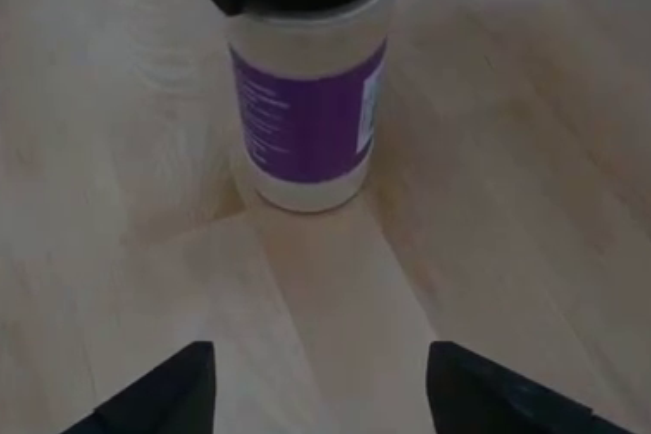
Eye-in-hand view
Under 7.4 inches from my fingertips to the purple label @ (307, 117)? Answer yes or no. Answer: Yes.
